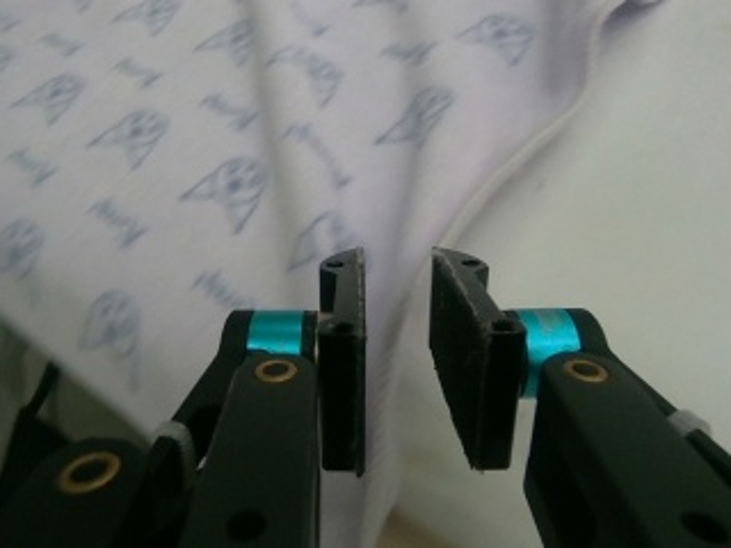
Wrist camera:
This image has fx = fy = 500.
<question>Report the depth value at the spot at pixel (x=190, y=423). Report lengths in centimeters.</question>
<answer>~6.6 centimeters</answer>
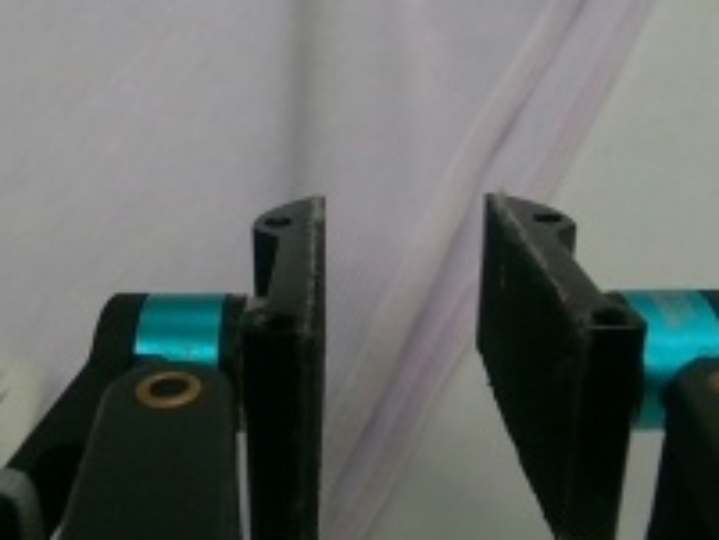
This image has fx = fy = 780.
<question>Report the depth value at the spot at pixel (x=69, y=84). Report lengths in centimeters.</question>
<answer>~20.2 centimeters</answer>
